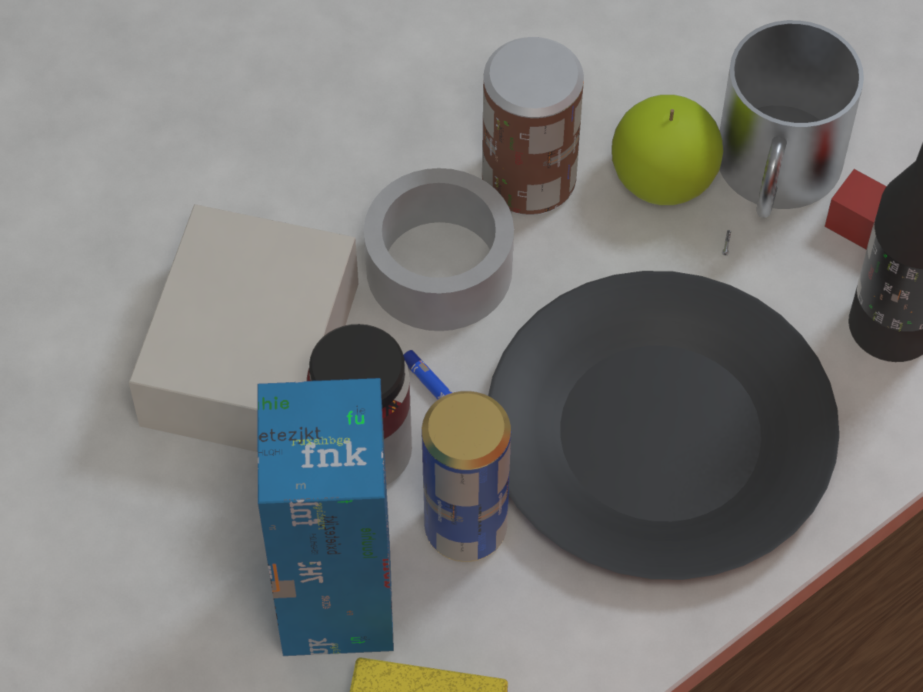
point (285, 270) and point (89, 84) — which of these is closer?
point (285, 270)

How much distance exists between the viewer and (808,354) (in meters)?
1.536

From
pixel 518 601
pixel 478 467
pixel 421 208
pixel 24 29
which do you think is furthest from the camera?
pixel 24 29

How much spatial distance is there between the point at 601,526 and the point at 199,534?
257 millimetres

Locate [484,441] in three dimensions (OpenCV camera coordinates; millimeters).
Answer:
(13, 56, 1374)

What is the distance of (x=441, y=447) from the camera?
4.500 ft

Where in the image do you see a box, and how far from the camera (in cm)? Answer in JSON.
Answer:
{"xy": [238, 321], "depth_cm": 150.3}

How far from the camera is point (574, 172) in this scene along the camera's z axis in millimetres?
1605

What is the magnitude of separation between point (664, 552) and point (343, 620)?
21.2 cm

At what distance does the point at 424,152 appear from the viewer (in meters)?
1.645

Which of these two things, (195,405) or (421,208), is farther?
(421,208)

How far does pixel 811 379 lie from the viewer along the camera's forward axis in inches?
60.20

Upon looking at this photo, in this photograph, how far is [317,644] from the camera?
1.435 m

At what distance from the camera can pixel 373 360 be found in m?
1.424

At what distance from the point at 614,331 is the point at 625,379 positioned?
3.6 cm

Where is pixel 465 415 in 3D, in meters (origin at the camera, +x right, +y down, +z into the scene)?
(0.003, 0.041, 1.383)

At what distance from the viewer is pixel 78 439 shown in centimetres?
152.7

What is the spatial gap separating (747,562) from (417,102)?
42.8cm
